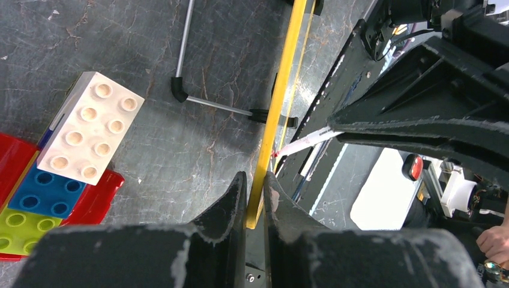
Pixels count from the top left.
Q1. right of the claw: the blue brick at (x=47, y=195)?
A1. No

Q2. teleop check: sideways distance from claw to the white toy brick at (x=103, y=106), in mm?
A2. Left 92mm

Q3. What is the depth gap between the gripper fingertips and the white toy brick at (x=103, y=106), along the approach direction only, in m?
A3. 0.037m

